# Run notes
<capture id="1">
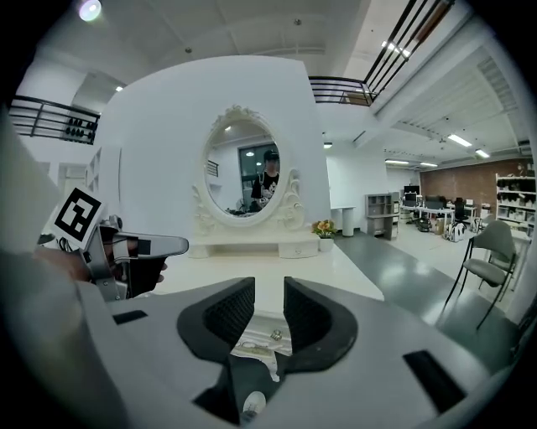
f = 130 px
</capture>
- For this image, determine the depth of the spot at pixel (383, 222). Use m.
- The depth of the spot at pixel (383, 222) is 2.89m.
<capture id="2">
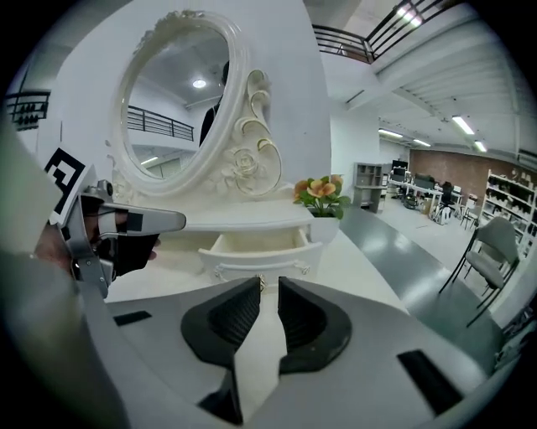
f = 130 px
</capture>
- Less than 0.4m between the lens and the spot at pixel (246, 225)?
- yep
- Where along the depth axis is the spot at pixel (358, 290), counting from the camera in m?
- The depth at the spot at pixel (358, 290) is 0.16m.
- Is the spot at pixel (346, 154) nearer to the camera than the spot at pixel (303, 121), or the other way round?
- When the spot at pixel (303, 121) and the spot at pixel (346, 154) are compared by distance to the camera, the closer is the spot at pixel (303, 121).
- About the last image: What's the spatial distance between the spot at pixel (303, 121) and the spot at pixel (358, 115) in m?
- A string stretched from the spot at pixel (303, 121) to the spot at pixel (358, 115) would measure 3.72m.
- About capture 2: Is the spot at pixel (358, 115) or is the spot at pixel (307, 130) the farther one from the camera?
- Comparing the spot at pixel (307, 130) and the spot at pixel (358, 115), the more distant object is the spot at pixel (358, 115).
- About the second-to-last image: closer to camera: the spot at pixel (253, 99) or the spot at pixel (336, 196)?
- Of the spot at pixel (253, 99) and the spot at pixel (336, 196), the lower depth value goes to the spot at pixel (253, 99).
